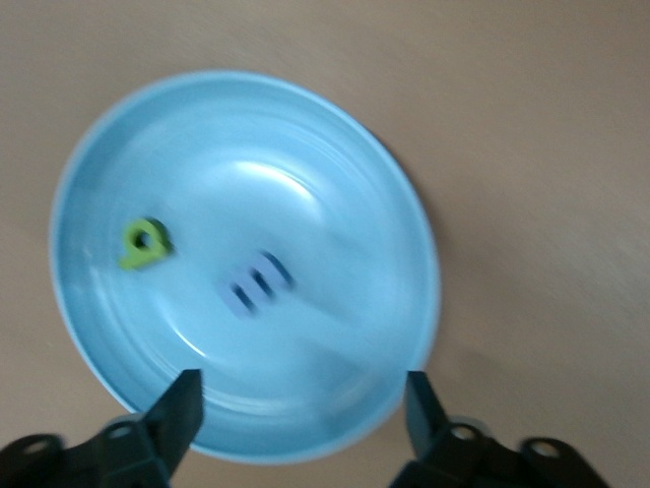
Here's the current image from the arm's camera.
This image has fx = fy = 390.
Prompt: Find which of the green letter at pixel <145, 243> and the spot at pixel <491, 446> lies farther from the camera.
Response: The green letter at pixel <145, 243>.

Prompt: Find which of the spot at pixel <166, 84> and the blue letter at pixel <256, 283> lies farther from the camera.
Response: The blue letter at pixel <256, 283>.

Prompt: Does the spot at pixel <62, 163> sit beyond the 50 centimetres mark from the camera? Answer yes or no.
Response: no

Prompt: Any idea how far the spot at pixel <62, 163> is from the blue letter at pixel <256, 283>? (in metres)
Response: Close to 0.131 metres.

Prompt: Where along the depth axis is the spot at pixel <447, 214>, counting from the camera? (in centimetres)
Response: Estimated at 19.1 centimetres.

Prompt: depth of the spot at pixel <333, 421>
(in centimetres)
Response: Estimated at 20.8 centimetres.

